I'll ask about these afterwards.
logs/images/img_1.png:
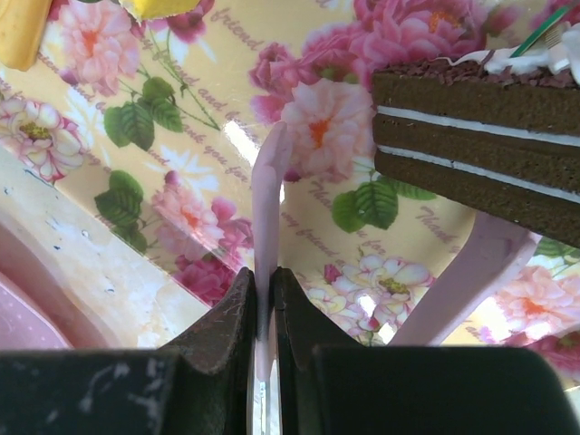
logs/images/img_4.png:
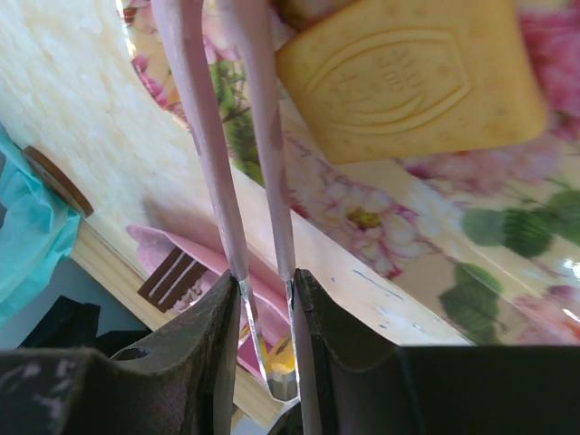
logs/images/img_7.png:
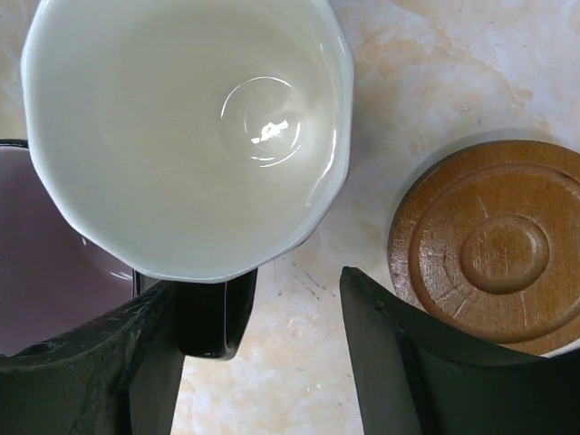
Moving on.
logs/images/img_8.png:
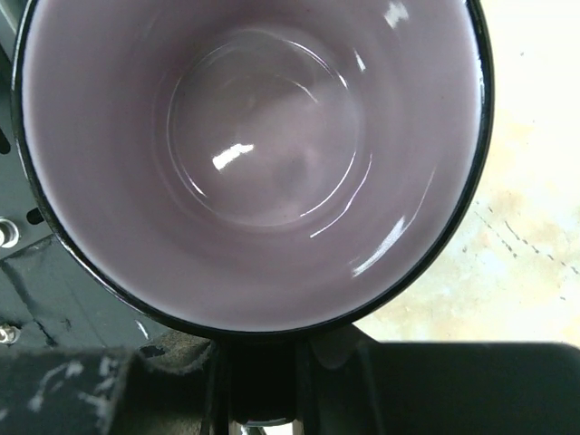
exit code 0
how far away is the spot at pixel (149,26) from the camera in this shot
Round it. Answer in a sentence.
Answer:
It's roughly 11 centimetres from the lens.
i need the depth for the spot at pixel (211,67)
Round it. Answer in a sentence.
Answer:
It's roughly 14 centimetres from the lens.
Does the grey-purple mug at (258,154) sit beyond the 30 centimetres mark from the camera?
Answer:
no
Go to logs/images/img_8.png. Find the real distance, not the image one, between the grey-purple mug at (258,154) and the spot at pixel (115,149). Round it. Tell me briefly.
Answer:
roughly 5 centimetres
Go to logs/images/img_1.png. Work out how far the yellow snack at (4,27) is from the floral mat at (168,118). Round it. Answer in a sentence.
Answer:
It comes to 6 centimetres.
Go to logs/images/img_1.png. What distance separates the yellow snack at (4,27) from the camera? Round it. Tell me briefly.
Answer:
12 centimetres or so.
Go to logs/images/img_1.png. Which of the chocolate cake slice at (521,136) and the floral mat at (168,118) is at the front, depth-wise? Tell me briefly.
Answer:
Going with the chocolate cake slice.
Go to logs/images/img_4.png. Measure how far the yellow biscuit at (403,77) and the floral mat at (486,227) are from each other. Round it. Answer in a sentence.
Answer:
I get 5 centimetres.
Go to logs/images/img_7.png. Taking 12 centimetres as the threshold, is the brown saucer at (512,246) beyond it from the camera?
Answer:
yes
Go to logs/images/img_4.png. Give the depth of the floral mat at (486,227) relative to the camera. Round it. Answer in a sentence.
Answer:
The floral mat at (486,227) sits about 10 centimetres away.
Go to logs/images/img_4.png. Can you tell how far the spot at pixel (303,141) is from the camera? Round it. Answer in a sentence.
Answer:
It's 13 centimetres away.
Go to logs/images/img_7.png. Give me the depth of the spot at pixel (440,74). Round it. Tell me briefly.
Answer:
18 centimetres or so.
